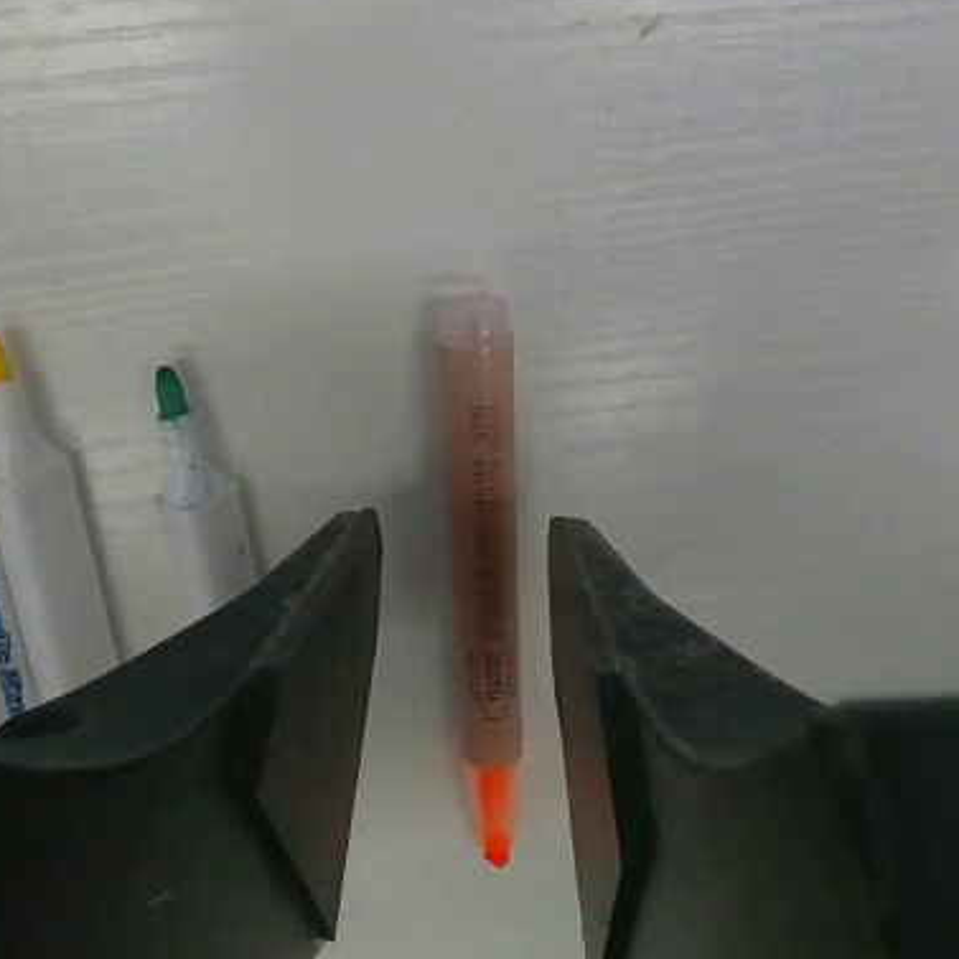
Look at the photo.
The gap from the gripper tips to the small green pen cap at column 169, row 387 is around 2 inches.
